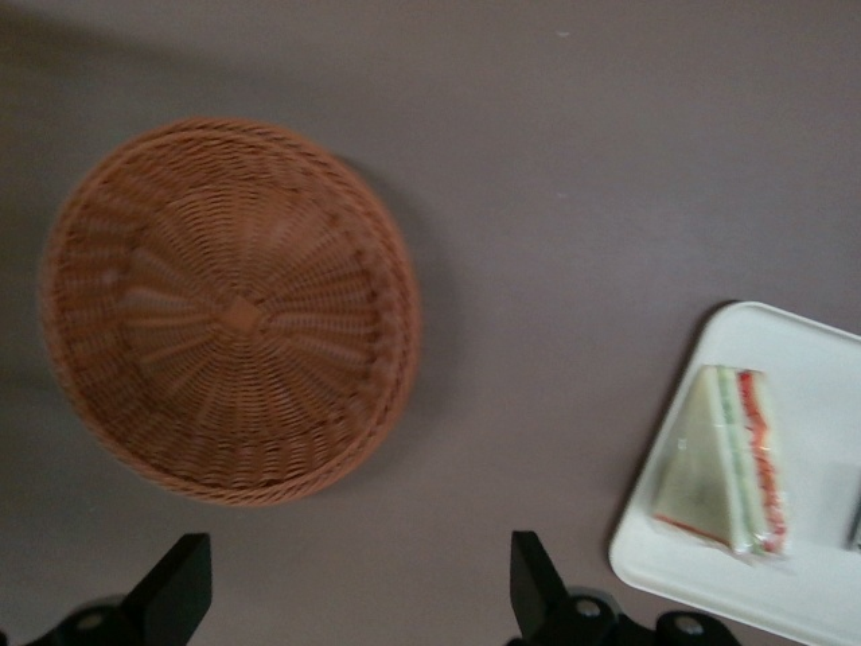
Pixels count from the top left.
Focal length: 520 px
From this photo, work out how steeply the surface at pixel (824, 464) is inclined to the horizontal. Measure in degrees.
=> 1
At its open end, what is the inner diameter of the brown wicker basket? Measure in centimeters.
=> 28
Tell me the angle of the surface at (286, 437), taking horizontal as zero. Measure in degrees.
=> 29
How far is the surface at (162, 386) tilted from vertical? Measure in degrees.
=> 86
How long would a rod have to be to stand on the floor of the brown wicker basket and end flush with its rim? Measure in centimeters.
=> 5
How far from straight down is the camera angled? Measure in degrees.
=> 8
